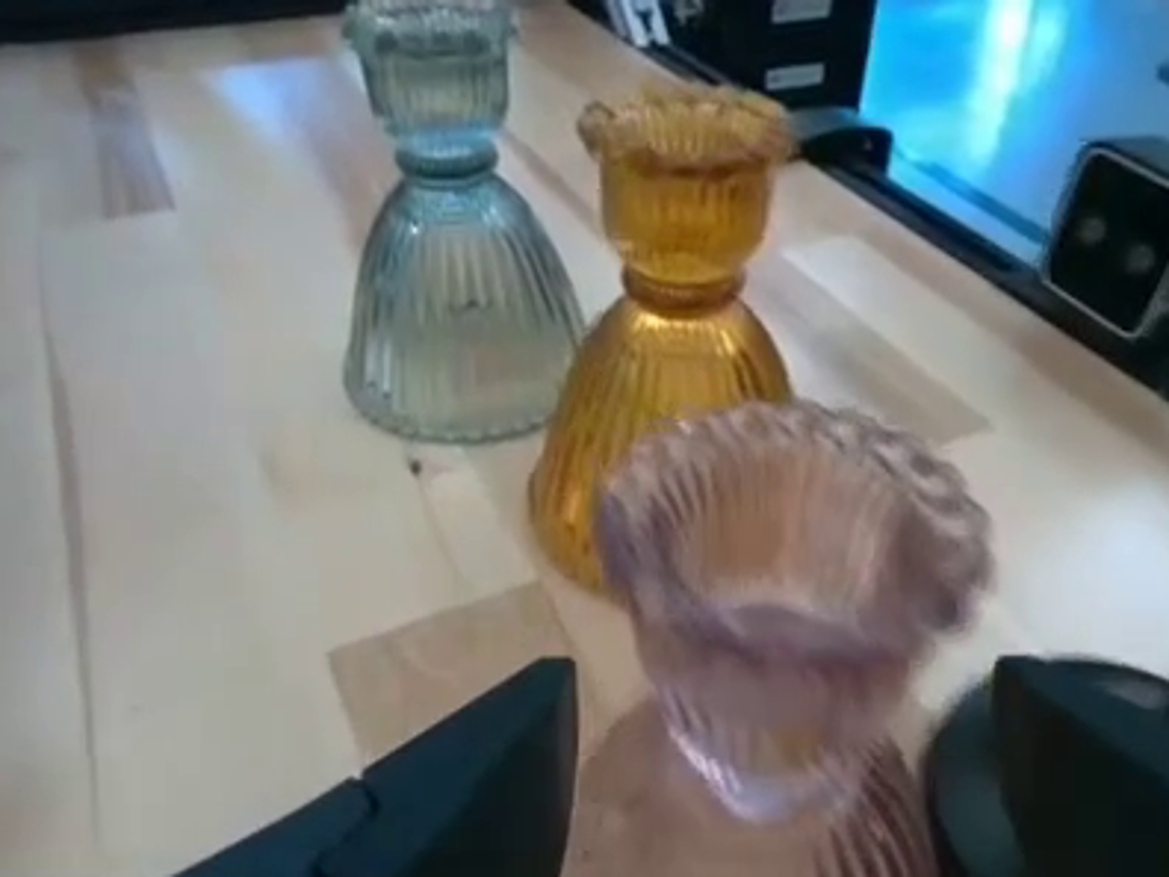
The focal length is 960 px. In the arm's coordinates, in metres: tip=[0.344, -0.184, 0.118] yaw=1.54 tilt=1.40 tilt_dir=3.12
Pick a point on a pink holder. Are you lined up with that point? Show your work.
Pink holder: at (769, 710)
Where the gripper would land if lowered vertically: (792, 709)
Error right in the picture ≈ -0.004 m
Error up in the picture ≈ -0.015 m
Picture right, in the arm's axes = (cos(yaw), sin(yaw)) = (cos(1.54), sin(1.54)) = (0.031, 1.000)
Picture up, in the arm's axes = (-sin(yaw), cos(yaw)) = (-1.000, 0.031)
Move = error right × picture right + error up × picture up = -0.004 × (0.031, 1.000) + (-0.015) × (-1.000, 0.031) = (0.015, -0.004) m
Goal = tip + move = (0.344, -0.184) + (0.015, -0.004) = (0.359, -0.188) m
Length of the move = √(0.015² + (-0.004)²) = 0.016 m
Lined up (within 0.02 m)? 0.016 < 0.02, so yes
